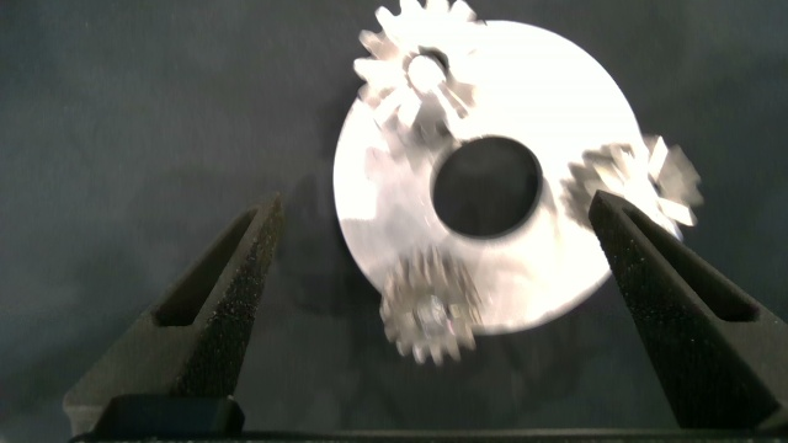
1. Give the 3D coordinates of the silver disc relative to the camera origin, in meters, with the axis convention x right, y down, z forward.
(0.064, -0.050, 0.168)
